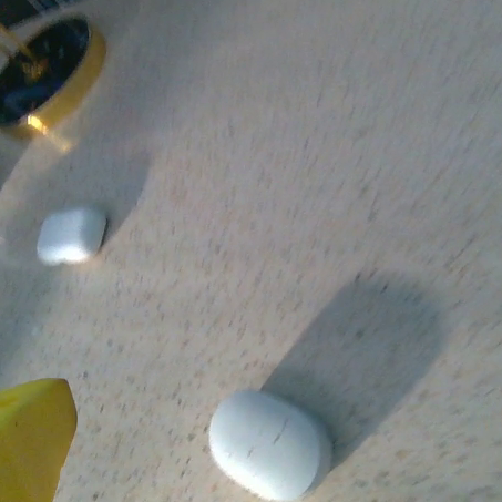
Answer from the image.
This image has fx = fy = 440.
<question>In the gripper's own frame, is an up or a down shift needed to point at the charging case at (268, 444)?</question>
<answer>down</answer>
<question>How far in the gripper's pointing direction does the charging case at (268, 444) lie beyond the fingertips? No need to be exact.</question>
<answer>0.07 m</answer>
